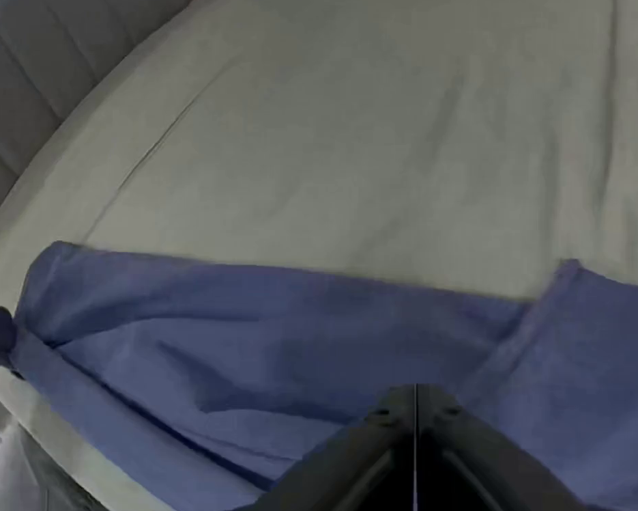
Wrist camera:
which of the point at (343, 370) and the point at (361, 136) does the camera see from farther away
The point at (361, 136).
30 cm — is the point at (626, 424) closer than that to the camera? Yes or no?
Yes.
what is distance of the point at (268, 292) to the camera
Roughly 25.9 cm.
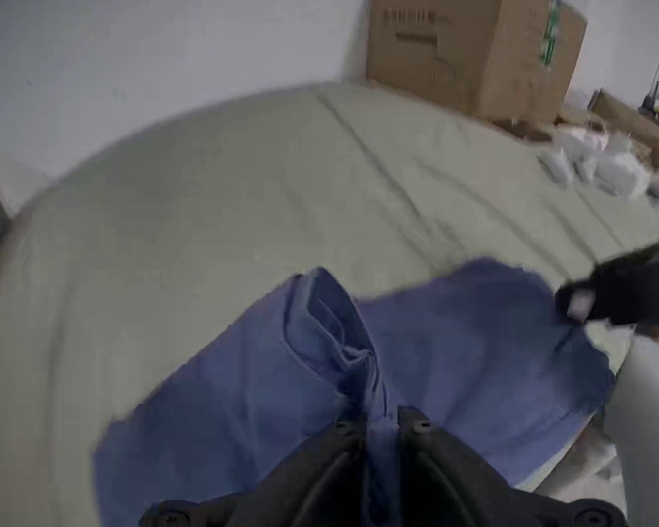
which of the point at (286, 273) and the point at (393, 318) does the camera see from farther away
The point at (286, 273).
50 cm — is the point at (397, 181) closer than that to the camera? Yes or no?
Yes.
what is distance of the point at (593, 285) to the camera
Roughly 12.8 cm.
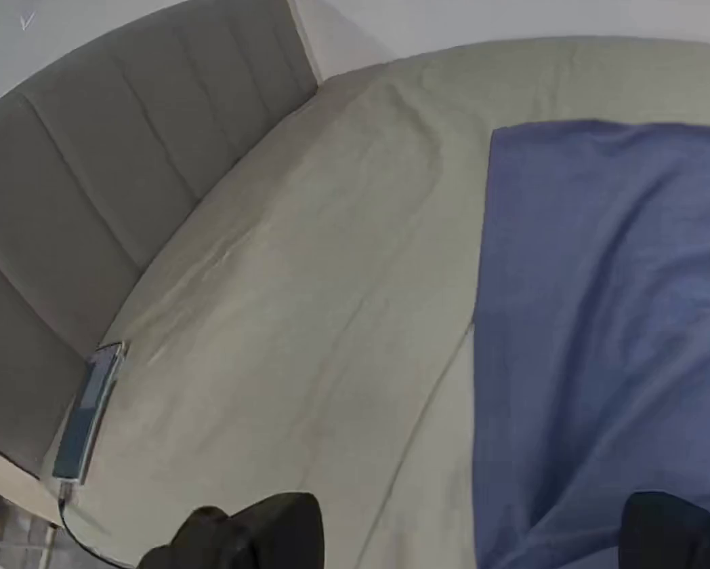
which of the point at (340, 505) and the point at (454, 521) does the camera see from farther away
The point at (340, 505).
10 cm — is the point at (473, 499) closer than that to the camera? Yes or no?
No.
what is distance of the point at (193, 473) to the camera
Roughly 25.0 cm.
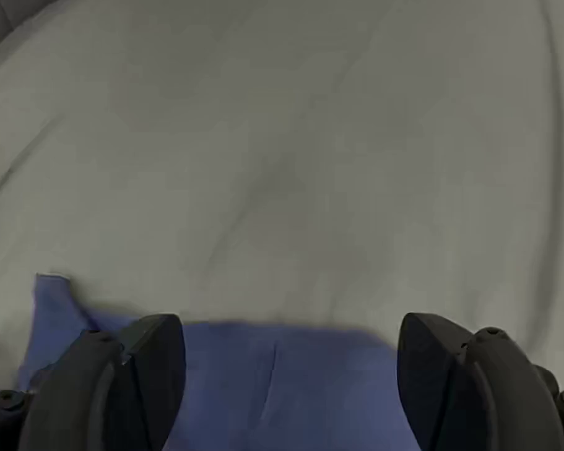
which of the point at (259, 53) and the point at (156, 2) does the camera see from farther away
The point at (156, 2).
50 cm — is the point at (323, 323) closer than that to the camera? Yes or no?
Yes.
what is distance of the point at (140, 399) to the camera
Roughly 8.2 cm.
